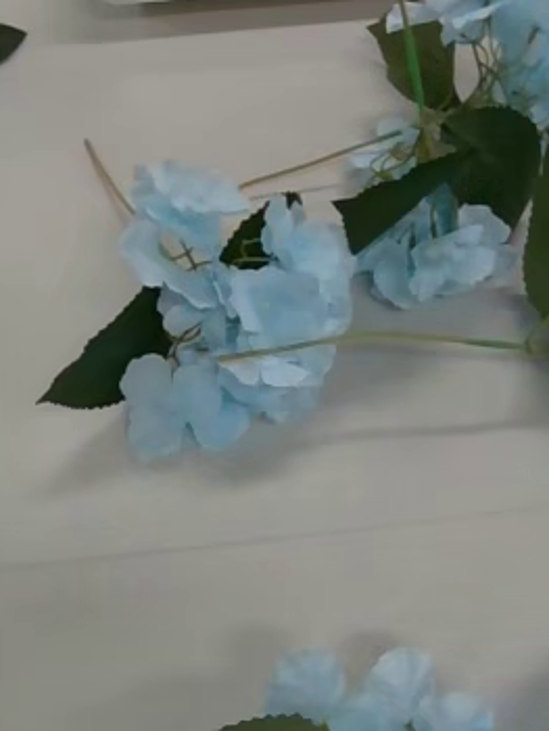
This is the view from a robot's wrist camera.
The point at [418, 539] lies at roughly 458 mm from the camera.
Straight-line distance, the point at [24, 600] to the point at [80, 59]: 454 mm.
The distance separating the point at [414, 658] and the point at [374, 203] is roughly 251 mm.
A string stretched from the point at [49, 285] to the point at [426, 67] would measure 306 mm.
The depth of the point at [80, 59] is 691 mm.
